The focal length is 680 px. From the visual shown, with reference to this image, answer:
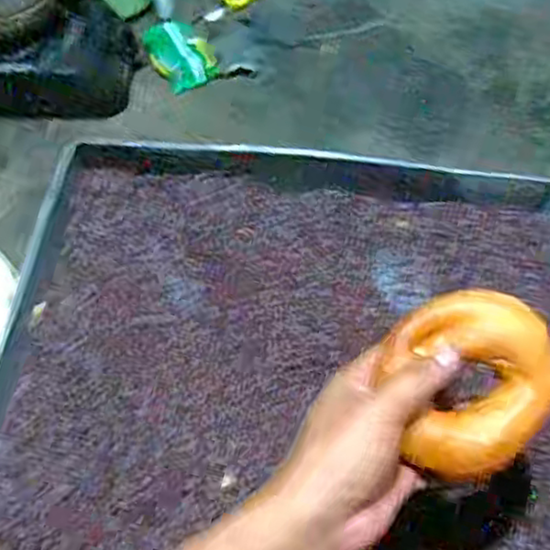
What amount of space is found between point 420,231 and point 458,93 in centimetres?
87.2

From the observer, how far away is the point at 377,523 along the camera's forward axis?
1.150ft

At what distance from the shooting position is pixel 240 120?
1.377 metres

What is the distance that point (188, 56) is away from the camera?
133.0 centimetres

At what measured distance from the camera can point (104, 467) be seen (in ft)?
1.693

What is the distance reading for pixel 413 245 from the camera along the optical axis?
641mm

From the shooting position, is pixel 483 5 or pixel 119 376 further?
pixel 483 5

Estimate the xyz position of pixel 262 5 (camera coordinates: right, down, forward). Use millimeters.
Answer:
(-23, -583, 1504)

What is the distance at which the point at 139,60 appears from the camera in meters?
1.390

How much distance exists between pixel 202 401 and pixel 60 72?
34.77 inches

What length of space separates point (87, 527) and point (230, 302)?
21.1 cm

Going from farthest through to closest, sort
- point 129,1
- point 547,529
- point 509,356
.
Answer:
point 129,1 > point 547,529 > point 509,356

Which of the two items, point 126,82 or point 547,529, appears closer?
point 547,529

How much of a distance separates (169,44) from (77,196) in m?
0.801

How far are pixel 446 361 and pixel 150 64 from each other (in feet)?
3.677

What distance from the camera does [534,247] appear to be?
0.612 metres

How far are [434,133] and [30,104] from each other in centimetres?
77.6

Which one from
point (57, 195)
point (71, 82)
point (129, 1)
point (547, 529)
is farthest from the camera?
point (129, 1)

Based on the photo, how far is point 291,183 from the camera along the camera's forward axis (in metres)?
0.661

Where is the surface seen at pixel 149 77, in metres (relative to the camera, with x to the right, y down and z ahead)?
(-0.235, -0.377, 1.345)

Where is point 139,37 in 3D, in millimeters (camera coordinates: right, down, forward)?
(-265, -474, 1408)

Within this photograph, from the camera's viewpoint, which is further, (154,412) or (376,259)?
(376,259)

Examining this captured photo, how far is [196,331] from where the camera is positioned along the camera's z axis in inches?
22.91
